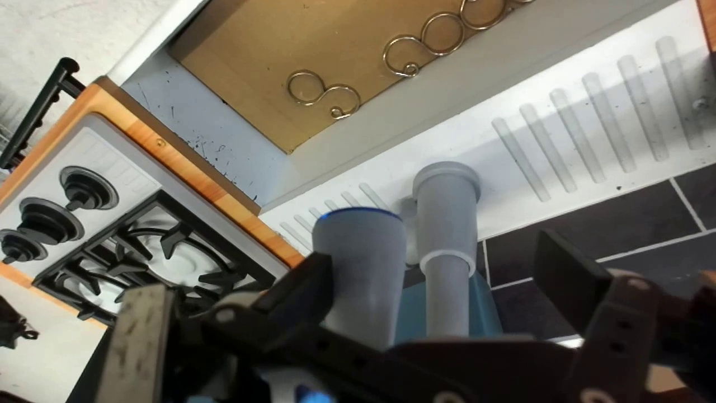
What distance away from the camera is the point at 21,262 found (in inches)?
19.21

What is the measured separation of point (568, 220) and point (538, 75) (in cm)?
11.4

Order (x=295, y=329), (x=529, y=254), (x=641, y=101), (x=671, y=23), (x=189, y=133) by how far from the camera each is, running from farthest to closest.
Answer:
1. (x=189, y=133)
2. (x=529, y=254)
3. (x=641, y=101)
4. (x=671, y=23)
5. (x=295, y=329)

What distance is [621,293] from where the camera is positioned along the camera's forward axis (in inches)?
4.35

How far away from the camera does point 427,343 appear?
0.312 feet

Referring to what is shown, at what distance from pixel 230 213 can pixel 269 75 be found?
0.136m

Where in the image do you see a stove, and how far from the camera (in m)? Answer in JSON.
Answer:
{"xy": [168, 258], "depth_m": 0.409}

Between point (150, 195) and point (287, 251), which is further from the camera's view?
point (287, 251)

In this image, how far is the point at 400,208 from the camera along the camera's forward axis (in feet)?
1.075

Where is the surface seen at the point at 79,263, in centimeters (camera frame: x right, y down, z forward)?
(-31.2, 6.8, 45.9)

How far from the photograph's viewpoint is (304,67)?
0.378m

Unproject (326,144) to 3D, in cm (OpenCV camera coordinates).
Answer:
(-2.9, -5.5, 38.7)

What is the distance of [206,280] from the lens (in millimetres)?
426

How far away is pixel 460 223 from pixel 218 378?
18.8 centimetres

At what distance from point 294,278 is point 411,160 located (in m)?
0.189

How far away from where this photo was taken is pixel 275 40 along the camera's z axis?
1.189 feet

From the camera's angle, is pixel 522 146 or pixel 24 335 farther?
pixel 24 335

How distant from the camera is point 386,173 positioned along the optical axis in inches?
12.17
